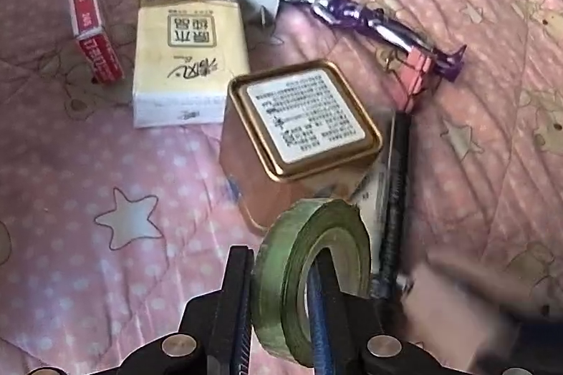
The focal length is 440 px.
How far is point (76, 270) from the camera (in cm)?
15.8
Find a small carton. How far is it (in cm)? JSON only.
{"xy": [92, 23], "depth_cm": 17.9}
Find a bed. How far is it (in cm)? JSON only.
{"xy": [533, 116], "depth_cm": 25.0}
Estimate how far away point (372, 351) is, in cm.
7.8
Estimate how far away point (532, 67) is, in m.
0.28
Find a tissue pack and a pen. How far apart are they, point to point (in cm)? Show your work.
Tissue pack: pixel (185, 59), depth ≈ 19.3 cm
Pen: pixel (397, 202), depth ≈ 19.1 cm
Difference in the image plane ≈ 11.4 cm
Depth difference = 19.3 − 19.1 = 0.2 cm
Straight-line distance = √(difference in the image plane² + depth difference²) = √(11.4² + 0.2²) = 11.4 cm
